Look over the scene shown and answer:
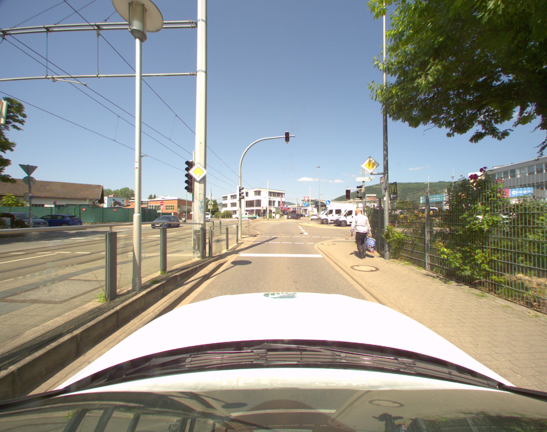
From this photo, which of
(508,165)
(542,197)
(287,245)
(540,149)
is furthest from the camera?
(508,165)

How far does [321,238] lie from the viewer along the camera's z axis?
1319 cm

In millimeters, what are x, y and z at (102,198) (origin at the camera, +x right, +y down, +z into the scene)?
(-39256, -3671, 45993)

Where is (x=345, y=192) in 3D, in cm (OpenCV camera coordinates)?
(389, -123, 1167)

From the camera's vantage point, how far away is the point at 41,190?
113 feet

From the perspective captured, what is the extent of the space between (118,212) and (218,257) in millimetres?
26400

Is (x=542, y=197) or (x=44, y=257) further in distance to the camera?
(x=44, y=257)

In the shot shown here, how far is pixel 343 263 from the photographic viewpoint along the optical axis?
6.26 metres

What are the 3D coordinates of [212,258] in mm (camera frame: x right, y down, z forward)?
(-1940, 1290, 6124)

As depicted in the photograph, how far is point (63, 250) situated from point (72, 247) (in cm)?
101

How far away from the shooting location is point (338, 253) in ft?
25.5

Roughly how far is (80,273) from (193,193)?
5.69m

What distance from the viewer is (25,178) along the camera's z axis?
1395 cm

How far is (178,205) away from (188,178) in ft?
169

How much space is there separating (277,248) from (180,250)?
4000mm

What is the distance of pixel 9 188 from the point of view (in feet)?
106

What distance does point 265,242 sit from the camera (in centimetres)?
1100

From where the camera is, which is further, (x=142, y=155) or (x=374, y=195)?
(x=374, y=195)

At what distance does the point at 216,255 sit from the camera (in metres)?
6.64

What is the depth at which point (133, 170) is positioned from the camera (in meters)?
3.15

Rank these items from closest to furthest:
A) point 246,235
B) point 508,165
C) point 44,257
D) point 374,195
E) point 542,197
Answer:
point 542,197
point 44,257
point 246,235
point 374,195
point 508,165

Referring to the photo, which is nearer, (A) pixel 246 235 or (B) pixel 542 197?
(B) pixel 542 197

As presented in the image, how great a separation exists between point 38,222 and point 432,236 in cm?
2752
